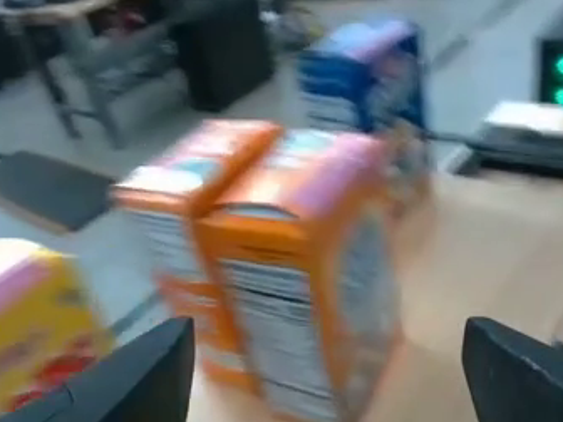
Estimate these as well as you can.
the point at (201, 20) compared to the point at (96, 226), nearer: The point at (96, 226).
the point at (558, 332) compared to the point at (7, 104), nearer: The point at (558, 332).
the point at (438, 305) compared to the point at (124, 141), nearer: The point at (438, 305).
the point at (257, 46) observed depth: 358 cm.
